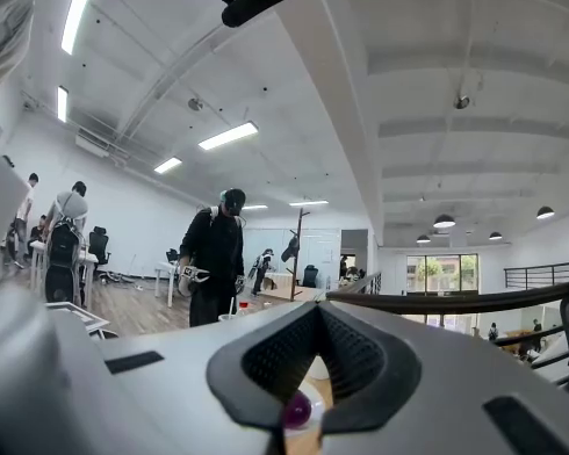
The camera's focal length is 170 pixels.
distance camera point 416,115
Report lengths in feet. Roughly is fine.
Around 7 feet.
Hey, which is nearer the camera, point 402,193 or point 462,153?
Pretty sure it's point 462,153.
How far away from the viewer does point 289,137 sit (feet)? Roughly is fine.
Roughly 11 feet from the viewpoint.
